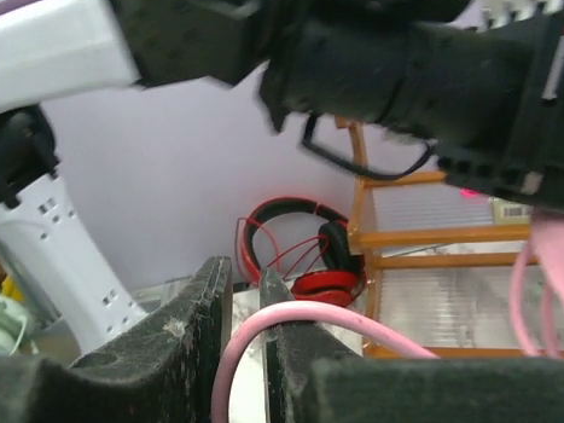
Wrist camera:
How far is the rack seen at <387, 220> beyond where the jaws currently end, along the gripper axis, in millimetres? Roughly is fine. Leave out the unit.
281
left or right of the jaws: the rack seen at <387, 220>
right
